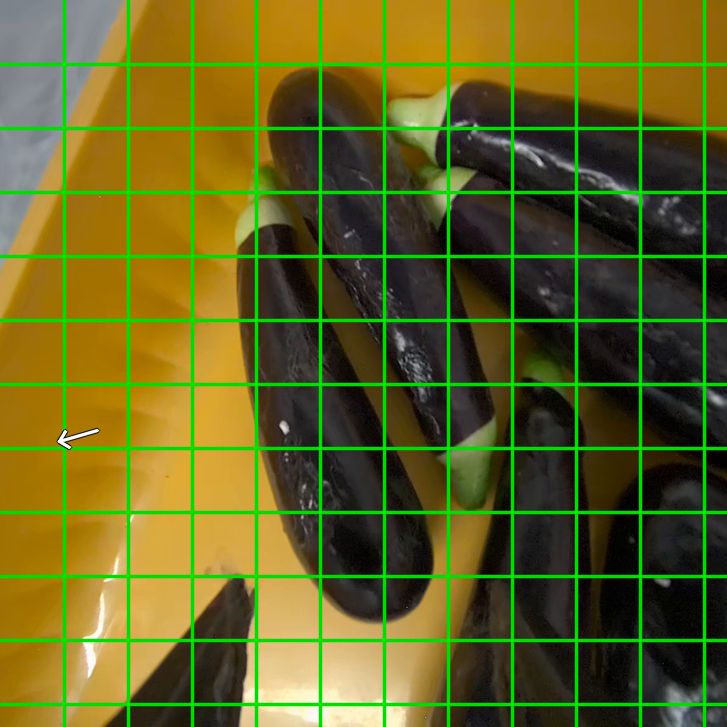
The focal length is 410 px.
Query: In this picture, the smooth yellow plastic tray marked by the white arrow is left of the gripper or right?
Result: Left.
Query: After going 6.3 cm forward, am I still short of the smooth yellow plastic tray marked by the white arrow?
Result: No.
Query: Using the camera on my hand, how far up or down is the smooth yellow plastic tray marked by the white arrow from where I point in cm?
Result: Up by 0.9 cm.
